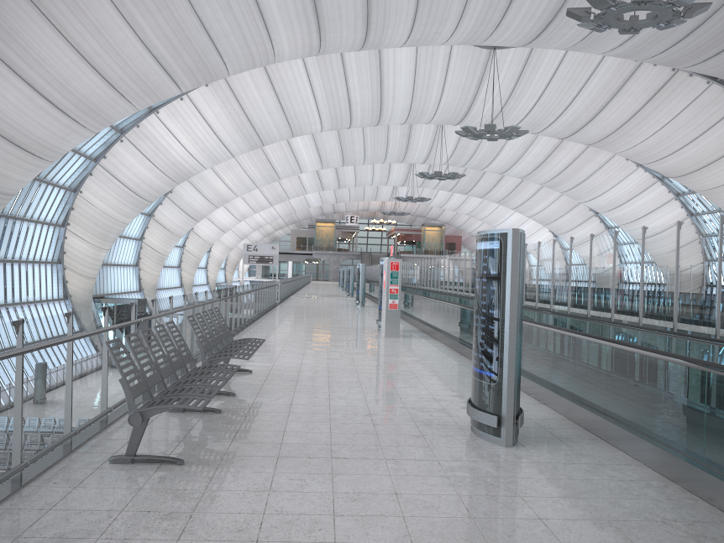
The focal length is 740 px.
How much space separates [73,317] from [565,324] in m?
8.38

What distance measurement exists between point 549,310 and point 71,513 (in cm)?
1094

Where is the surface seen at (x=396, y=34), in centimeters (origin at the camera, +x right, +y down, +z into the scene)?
(146, -994, 3120)

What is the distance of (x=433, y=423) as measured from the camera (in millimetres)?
7324

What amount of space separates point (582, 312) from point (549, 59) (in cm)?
3333

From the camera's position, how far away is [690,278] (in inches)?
339

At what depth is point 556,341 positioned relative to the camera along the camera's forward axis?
863 cm

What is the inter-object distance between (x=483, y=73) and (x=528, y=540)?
41.8 m

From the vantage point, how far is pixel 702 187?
50.6 m

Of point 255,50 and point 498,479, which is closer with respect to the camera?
point 498,479

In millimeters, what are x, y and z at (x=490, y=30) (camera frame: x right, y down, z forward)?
(5455, -10198, 31440)

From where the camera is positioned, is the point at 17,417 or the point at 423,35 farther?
the point at 423,35

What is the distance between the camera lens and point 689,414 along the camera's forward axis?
18.0ft

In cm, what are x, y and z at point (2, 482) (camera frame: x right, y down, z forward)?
(-217, 127, 450)

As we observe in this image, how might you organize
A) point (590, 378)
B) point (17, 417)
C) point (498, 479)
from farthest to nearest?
point (590, 378) > point (498, 479) > point (17, 417)

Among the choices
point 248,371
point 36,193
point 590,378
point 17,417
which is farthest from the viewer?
point 36,193

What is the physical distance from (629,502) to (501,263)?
2301mm

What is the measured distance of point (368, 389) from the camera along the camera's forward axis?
9297 millimetres

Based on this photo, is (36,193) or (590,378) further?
(36,193)

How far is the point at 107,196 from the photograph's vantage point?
45.1 meters

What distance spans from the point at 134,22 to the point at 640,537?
25.7 metres

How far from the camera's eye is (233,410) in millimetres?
7611

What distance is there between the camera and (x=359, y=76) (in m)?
43.1
